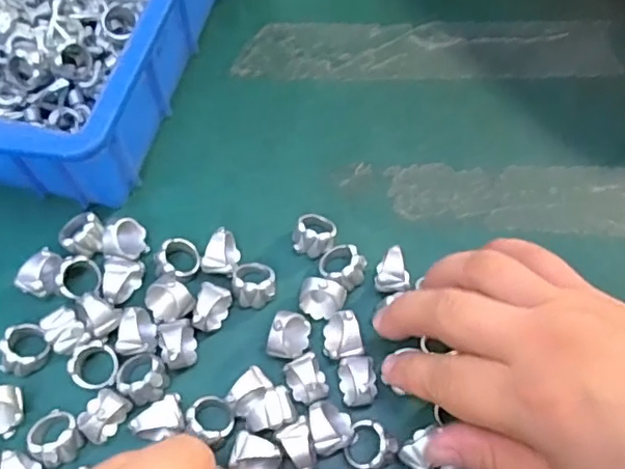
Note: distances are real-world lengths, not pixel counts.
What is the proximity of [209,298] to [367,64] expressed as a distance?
175mm

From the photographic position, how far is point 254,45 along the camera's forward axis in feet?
1.185

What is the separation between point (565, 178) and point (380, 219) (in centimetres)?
10.6

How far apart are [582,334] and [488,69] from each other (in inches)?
7.90

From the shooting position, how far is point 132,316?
0.886ft

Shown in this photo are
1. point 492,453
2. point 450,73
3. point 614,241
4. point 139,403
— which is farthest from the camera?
point 450,73

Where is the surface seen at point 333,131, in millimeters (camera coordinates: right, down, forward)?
(12, -58, 337)

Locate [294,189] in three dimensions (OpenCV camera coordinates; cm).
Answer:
(-1.0, -2.4, 32.2)

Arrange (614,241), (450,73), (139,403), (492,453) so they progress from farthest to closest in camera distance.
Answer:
1. (450,73)
2. (614,241)
3. (139,403)
4. (492,453)

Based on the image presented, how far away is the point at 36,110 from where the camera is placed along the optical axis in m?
0.322

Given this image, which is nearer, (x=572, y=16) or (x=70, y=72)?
(x=70, y=72)

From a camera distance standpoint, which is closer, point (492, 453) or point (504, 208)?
point (492, 453)

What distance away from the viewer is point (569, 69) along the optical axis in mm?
356

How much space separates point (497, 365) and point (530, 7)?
10.37 inches

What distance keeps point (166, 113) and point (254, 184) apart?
66 mm

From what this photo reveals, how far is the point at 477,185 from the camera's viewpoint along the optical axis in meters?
0.325

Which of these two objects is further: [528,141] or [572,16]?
[572,16]

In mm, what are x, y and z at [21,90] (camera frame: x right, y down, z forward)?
(-158, -78, 323)

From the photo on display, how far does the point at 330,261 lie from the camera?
0.986 ft

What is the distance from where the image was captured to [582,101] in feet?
1.136

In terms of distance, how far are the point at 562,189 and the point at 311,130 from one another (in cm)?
14.1

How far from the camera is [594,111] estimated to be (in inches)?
13.52

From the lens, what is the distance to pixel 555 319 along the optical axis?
0.686 ft
